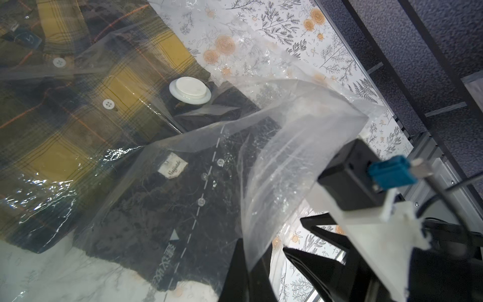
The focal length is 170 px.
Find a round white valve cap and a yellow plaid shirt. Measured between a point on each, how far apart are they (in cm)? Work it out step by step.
Round white valve cap: at (190, 89), depth ≈ 24.2 cm
Yellow plaid shirt: at (66, 117), depth ≈ 19.9 cm
Offset across the image ≈ 14.0 cm
Depth offset = 24.2 - 19.9 = 4.3 cm
Distance = √(offset across the image² + depth offset²) = √(14.0² + 4.3²) = 14.6 cm
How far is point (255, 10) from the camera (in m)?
0.367
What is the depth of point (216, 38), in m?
0.329
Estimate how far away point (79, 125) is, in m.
0.203
